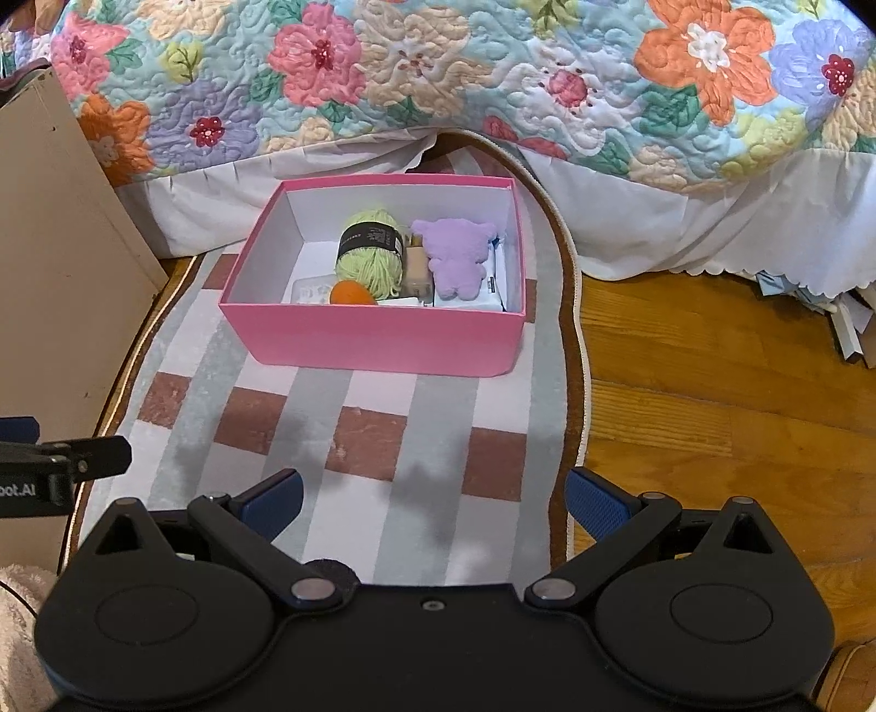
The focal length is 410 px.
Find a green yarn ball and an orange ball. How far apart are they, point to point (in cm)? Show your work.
Green yarn ball: pixel (375, 268), depth ≈ 42.0 cm
Orange ball: pixel (348, 290), depth ≈ 40.5 cm
Difference in the image plane ≈ 3.8 cm
Depth difference = 42.0 - 40.5 = 1.5 cm
Distance = √(difference in the image plane² + depth difference²) = √(3.8² + 1.5²) = 4.1 cm
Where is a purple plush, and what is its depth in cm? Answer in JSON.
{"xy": [457, 246], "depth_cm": 43.6}
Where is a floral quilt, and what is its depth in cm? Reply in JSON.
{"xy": [673, 95], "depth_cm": 24.9}
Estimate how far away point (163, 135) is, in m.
0.378
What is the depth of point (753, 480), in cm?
35.4
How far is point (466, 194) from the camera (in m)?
0.439
